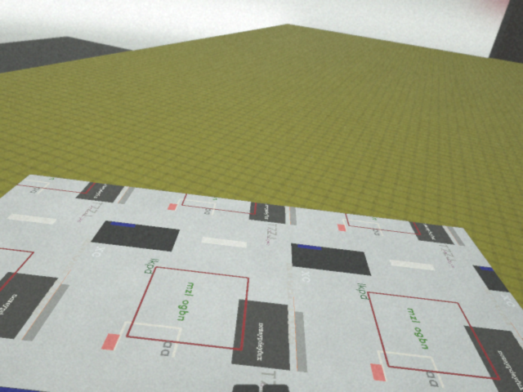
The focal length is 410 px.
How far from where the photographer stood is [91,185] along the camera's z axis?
272 millimetres

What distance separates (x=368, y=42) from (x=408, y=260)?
1.059 meters

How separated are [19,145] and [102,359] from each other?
22.4 centimetres

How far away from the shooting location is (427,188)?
0.335 m

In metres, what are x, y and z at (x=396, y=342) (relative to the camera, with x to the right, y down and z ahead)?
(0.061, 0.066, 0.184)

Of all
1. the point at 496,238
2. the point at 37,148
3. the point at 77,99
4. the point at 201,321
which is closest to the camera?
the point at 201,321

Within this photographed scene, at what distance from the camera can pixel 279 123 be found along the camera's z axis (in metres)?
0.437

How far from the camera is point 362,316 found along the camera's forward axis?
7.70 inches

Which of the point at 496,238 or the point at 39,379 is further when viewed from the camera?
the point at 496,238

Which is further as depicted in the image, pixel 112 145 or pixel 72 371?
pixel 112 145

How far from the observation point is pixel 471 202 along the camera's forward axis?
1.058 ft

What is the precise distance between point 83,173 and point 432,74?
0.748m

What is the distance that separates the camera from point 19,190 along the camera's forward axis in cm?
25.6

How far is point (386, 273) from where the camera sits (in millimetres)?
228

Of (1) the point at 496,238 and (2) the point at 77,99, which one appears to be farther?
(2) the point at 77,99

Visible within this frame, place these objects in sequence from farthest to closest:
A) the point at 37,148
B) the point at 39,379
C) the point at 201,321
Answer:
1. the point at 37,148
2. the point at 201,321
3. the point at 39,379

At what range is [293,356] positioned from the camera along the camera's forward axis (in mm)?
170

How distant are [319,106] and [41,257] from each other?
39.0 cm

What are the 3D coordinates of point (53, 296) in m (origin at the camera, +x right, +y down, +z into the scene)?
(-0.093, 0.045, 0.183)

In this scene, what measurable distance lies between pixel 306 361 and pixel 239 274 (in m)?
0.060

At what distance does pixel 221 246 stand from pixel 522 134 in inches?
18.05

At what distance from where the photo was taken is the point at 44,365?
153mm

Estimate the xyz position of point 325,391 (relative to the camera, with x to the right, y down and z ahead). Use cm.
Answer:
(2.5, 7.5, 15.7)
